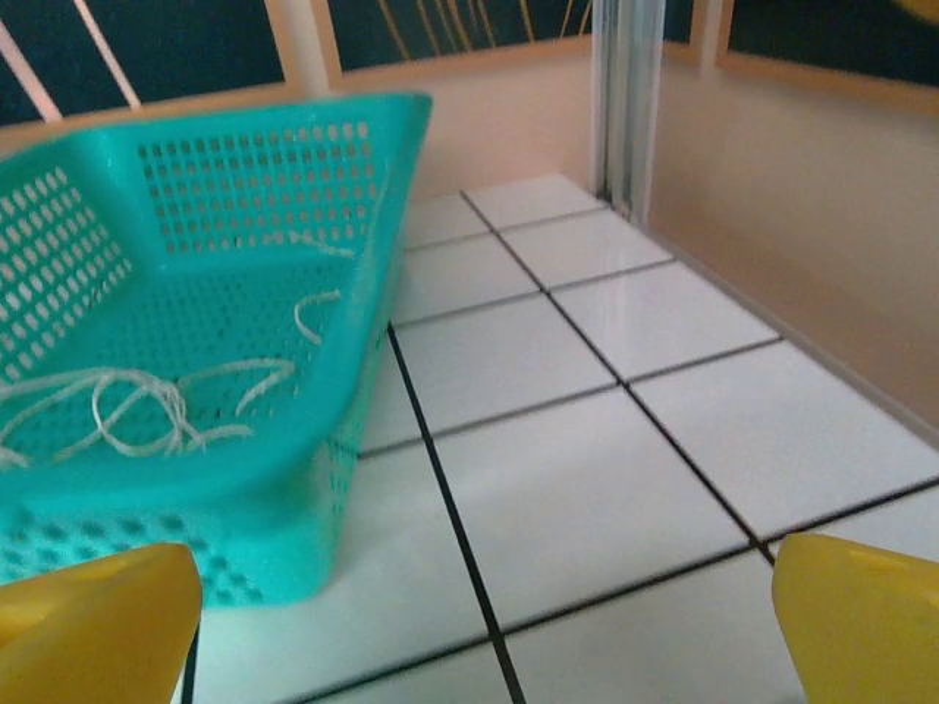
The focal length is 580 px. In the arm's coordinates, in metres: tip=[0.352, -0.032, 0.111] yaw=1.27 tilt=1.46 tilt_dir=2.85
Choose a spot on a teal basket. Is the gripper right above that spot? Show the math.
Teal basket: pixel (165, 245)
Going straight down, the gripper lands: below the image
Gap right in the image ~ -0.237 m
Gap up in the image ~ 0.344 m
Image right, in the arm's axes = (cos(yaw), sin(yaw)) = (cos(1.27), sin(1.27)) = (0.296, 0.955)
Image up, in the arm's axes = (-sin(yaw), cos(yaw)) = (-0.955, 0.296)
Move = gap right * image right + gap up * image up = -0.237 * (0.296, 0.955) + 0.344 * (-0.955, 0.296) = (-0.399, -0.125) m
New position = tip + move = (0.352, -0.032) + (-0.399, -0.125) = (-0.047, -0.157) m
Distance to move = sqrt((-0.399)**2 + (-0.125)**2) = 0.418 m
Lined up (within 0.02 m)? 0.418 >= 0.02, so no
